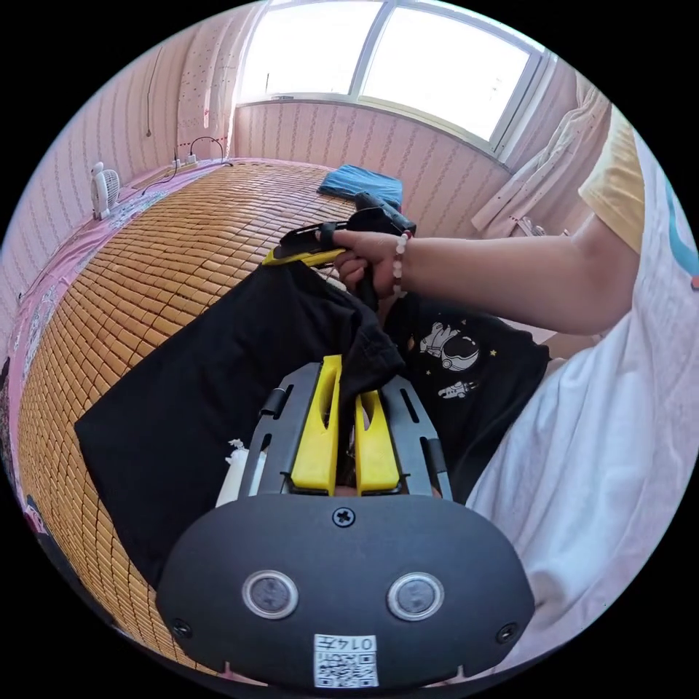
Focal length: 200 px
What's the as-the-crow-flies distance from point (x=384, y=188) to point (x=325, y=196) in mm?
233mm

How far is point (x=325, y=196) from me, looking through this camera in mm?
567mm

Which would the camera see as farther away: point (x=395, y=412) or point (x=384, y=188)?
point (x=384, y=188)

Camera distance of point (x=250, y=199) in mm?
495mm

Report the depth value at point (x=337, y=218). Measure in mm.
503mm

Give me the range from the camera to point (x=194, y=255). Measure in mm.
348mm

